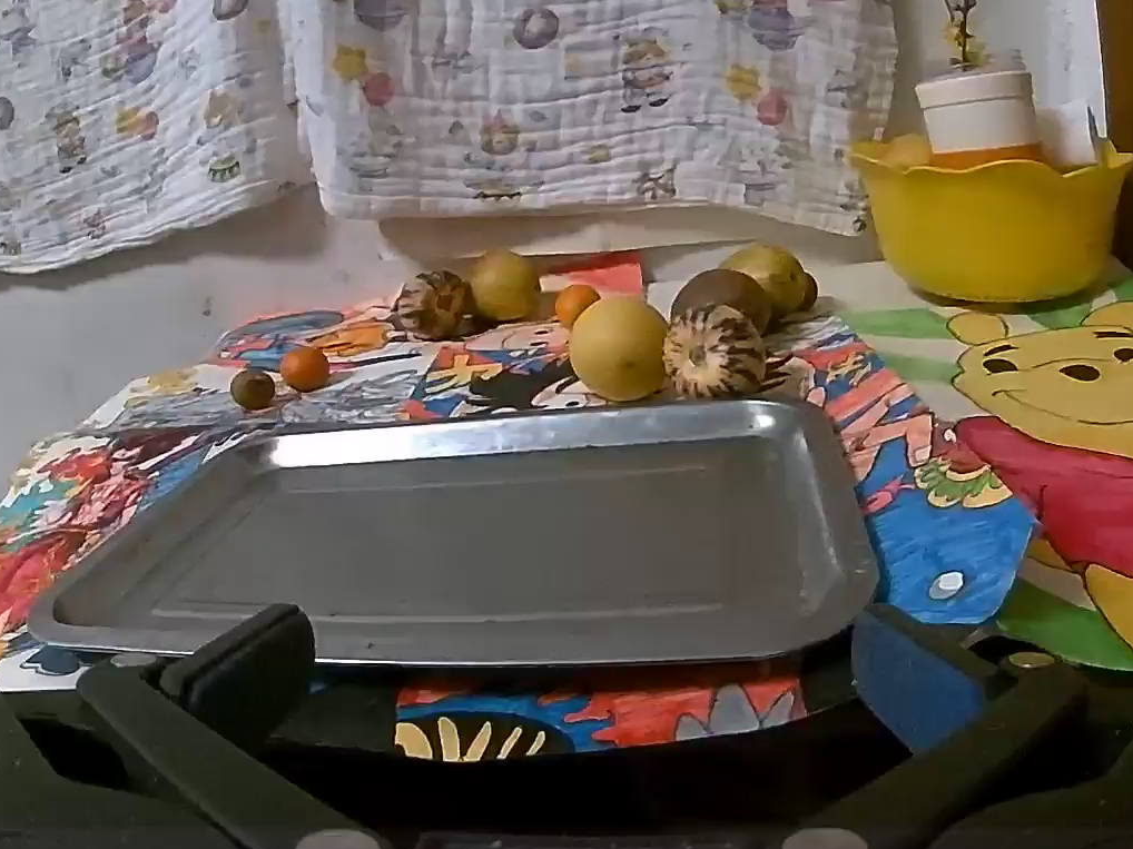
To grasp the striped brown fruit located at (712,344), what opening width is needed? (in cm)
Around 4.9 cm, I'd say.

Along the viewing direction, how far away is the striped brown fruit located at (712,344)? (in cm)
Its depth is about 39.5 cm.

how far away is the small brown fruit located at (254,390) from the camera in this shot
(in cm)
50.9 cm, roughly.

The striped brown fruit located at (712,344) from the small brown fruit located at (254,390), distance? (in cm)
roughly 29.8 cm

